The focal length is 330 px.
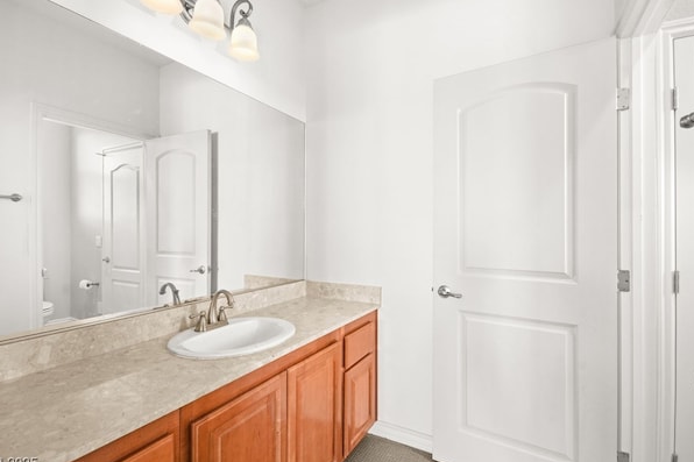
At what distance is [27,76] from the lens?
1.02 metres

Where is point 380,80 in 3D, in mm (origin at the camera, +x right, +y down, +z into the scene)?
(202, -917, 2030)

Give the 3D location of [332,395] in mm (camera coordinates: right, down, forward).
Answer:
(-70, 782, 1590)

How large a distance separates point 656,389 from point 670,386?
58 millimetres

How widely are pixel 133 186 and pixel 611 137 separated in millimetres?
1996

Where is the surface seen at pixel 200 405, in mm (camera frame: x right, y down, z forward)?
(-414, 495, 943)

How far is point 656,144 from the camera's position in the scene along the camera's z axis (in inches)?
54.6

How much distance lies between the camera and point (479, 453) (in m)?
1.69

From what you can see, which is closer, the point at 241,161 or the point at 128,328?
the point at 128,328

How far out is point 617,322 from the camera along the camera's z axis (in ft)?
4.66

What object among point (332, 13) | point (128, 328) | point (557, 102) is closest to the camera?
point (128, 328)

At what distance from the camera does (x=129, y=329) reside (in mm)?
1252

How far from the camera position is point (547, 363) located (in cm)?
155

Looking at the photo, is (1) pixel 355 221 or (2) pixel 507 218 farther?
(1) pixel 355 221

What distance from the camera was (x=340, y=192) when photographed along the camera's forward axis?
217 cm

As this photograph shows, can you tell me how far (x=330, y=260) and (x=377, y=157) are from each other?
2.39 ft

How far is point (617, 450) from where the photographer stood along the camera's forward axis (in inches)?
55.7

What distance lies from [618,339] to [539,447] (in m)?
0.62

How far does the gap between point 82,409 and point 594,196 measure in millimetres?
1933

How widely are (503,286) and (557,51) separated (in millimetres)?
1122

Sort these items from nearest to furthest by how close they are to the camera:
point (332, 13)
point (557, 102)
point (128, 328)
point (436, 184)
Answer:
point (128, 328), point (557, 102), point (436, 184), point (332, 13)

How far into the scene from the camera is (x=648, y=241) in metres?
1.38
